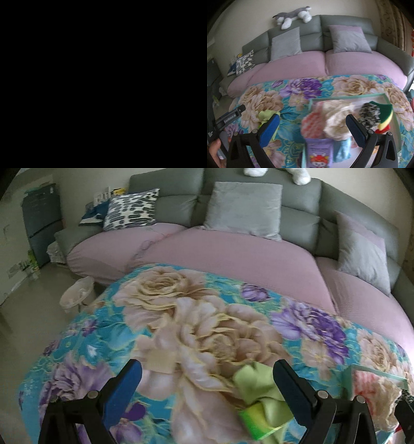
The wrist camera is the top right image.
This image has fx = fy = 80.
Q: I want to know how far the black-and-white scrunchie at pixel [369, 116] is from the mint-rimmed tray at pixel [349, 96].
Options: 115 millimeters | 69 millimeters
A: 115 millimeters
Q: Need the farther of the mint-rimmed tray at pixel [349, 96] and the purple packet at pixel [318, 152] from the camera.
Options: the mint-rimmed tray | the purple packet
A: the mint-rimmed tray
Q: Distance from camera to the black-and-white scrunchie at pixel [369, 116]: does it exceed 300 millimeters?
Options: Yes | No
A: No
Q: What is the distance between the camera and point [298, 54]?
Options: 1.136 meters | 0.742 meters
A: 0.742 meters
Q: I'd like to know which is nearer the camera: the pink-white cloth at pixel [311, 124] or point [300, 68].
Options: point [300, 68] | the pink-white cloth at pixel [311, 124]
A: the pink-white cloth at pixel [311, 124]
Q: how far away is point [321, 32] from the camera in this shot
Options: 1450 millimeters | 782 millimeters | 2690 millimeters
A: 782 millimeters
